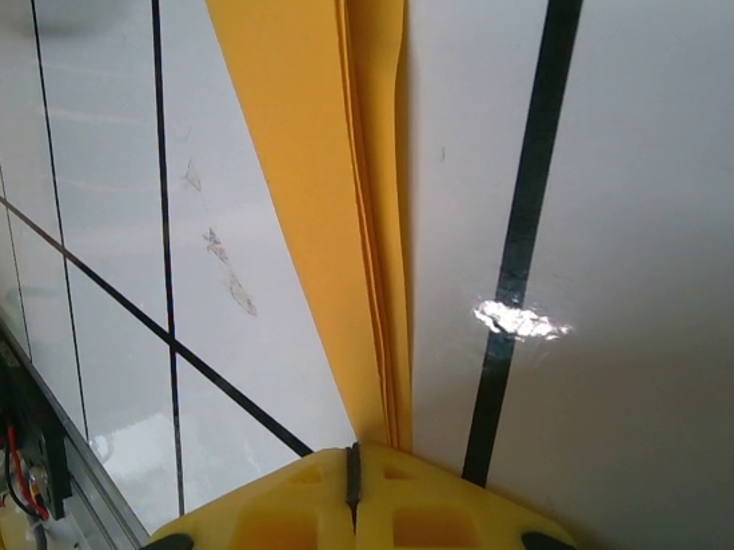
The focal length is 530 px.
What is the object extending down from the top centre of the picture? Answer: Folded orange-yellow paper.
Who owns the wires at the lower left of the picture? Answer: The photo does not show who owns the wires.
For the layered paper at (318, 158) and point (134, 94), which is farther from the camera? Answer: Point (134, 94).
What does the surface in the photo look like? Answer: It is a glossy, whitish surface marked with dark lines.
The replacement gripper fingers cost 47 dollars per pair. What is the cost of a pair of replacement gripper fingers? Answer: A pair of replacement gripper fingers costs 47 dollars.
